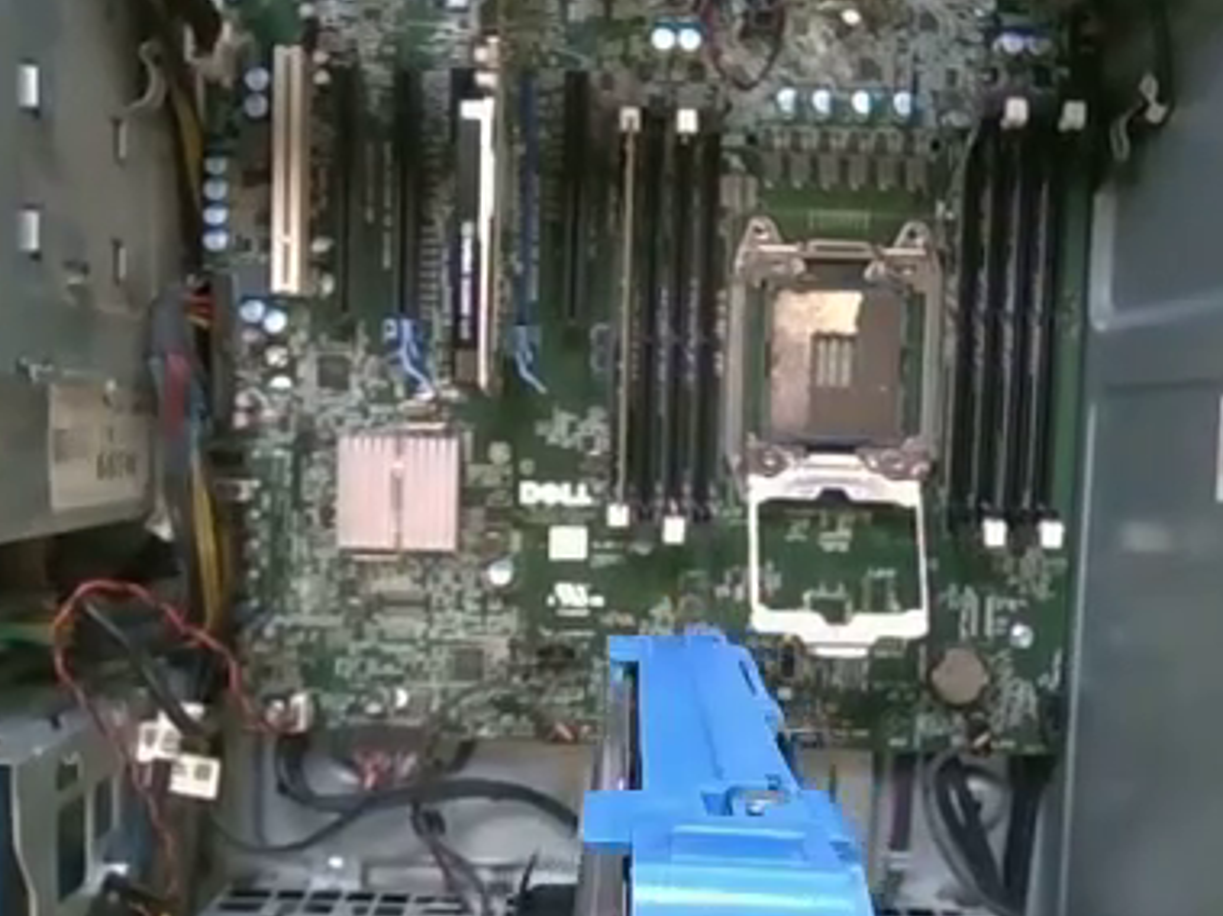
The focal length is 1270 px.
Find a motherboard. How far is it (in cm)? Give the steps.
Position in the image: (653, 304)
Endpoints: (217, 318), (1078, 335)
Size in the image = √((1078 - 217)² + (335 - 318)²) = 861 px
True size ≈ 31.2 cm
Depth = focal length × true size / size in the image = 1270 × 31.2 / 861 = 46.0 cm
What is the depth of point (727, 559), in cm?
46.6
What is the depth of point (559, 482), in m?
0.46
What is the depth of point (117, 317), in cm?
40.0
